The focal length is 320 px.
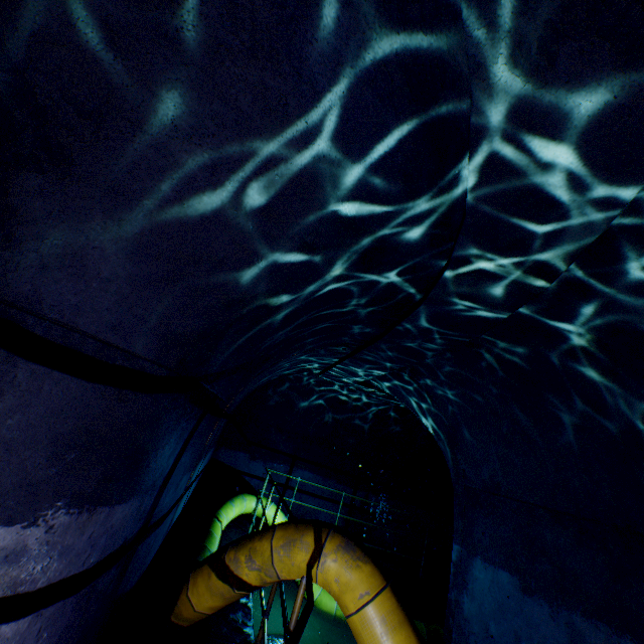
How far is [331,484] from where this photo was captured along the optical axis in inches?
380

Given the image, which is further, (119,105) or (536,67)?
(119,105)

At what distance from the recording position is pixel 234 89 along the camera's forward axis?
1515 mm

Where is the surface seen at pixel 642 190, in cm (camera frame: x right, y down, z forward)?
(176, -72, 177)

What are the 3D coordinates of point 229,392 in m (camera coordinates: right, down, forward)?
(-1.15, 0.88, 4.02)

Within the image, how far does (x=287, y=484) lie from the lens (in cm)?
937

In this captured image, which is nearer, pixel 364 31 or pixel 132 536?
pixel 364 31

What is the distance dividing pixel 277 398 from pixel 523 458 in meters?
6.55

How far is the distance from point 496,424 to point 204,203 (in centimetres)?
495

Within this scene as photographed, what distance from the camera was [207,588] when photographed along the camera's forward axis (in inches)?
110

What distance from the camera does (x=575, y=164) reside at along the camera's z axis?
1.66 meters

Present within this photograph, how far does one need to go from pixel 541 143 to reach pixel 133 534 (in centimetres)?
378

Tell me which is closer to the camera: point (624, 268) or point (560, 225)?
point (560, 225)

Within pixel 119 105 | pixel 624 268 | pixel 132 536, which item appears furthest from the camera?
pixel 132 536

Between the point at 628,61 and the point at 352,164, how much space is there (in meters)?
1.20

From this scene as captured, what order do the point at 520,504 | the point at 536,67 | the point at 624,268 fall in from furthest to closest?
the point at 520,504, the point at 624,268, the point at 536,67

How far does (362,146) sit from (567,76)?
36.4 inches

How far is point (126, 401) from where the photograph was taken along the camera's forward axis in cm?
197

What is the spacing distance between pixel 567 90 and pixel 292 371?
24.6ft

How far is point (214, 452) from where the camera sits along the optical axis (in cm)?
916

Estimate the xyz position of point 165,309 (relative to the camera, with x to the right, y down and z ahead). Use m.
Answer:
(-0.96, -0.08, 1.98)

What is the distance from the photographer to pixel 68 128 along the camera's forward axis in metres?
1.45

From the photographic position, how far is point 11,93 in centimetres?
138
